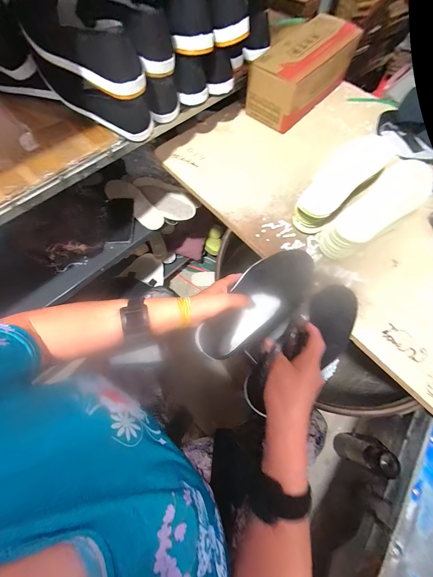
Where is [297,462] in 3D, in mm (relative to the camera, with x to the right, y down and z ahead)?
(80, 171, 229)

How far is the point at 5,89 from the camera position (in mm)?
523

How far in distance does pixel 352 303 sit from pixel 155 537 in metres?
0.392

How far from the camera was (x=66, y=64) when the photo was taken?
40.1 cm

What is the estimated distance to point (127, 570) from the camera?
0.161 meters

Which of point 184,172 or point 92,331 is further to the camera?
point 184,172

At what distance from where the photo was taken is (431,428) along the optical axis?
398 millimetres

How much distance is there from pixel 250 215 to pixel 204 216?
52.1cm

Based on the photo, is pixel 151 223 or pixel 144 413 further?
pixel 151 223

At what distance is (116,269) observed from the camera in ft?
3.414

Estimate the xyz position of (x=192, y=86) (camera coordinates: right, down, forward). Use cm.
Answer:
(-5.1, -43.3, 49.9)

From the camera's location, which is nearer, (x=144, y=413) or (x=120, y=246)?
(x=144, y=413)

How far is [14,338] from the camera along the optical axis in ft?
0.821

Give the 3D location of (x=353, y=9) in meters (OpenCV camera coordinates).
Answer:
(0.408, -0.831, 0.693)

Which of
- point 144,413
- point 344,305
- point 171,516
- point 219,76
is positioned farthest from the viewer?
point 219,76

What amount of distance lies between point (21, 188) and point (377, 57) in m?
1.589

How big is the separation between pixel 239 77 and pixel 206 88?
14.7 cm

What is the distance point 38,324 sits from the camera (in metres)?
0.279

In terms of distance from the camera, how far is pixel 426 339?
1.338 feet

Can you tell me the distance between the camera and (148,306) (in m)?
0.335

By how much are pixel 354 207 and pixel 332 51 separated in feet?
1.373

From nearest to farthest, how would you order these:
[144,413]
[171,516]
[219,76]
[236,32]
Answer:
1. [171,516]
2. [144,413]
3. [236,32]
4. [219,76]

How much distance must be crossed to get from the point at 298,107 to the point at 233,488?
81.1cm
